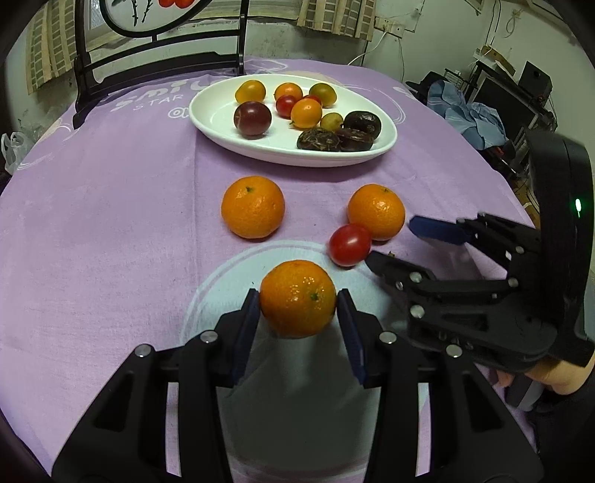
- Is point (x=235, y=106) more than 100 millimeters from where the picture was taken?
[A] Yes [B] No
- A
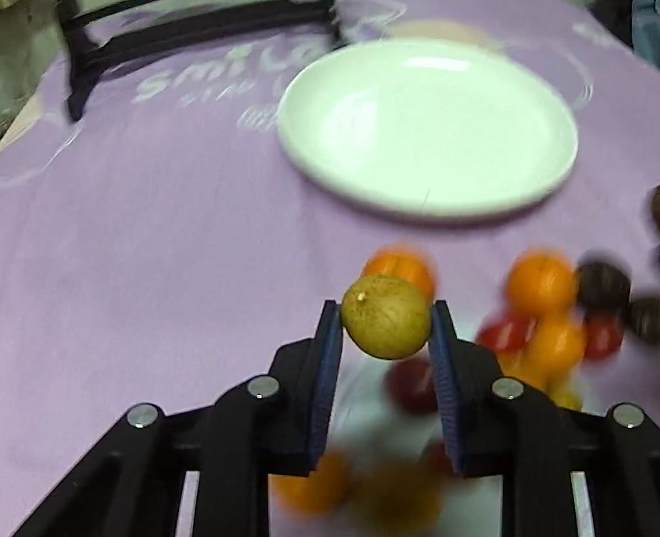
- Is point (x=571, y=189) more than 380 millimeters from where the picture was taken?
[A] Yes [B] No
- B
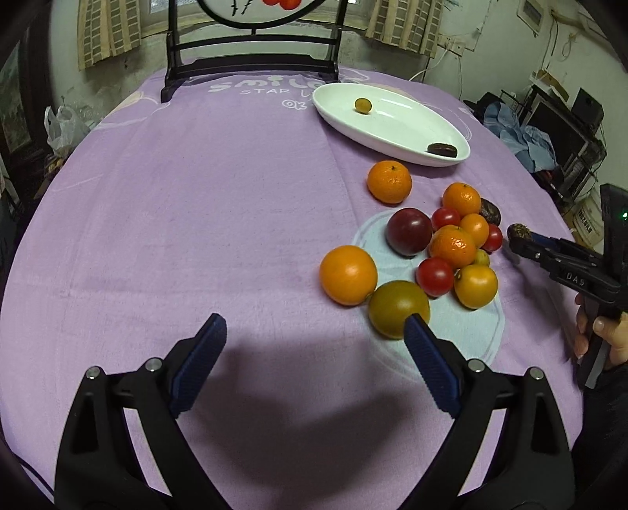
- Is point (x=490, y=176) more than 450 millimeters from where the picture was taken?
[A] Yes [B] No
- B
